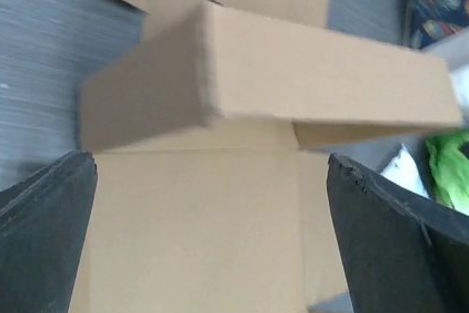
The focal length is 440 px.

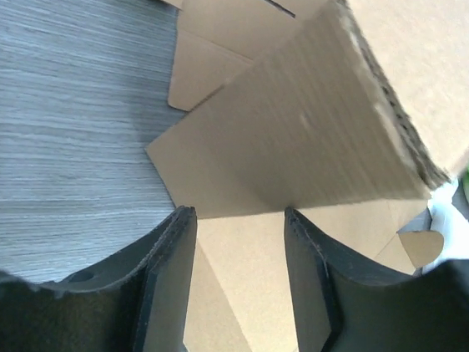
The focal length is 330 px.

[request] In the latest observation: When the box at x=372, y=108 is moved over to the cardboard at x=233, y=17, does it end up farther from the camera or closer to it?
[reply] Farther
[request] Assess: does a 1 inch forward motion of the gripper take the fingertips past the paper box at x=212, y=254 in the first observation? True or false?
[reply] False
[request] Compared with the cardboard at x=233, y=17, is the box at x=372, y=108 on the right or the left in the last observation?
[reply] Right
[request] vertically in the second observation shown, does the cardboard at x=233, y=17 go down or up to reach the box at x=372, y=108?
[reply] Down
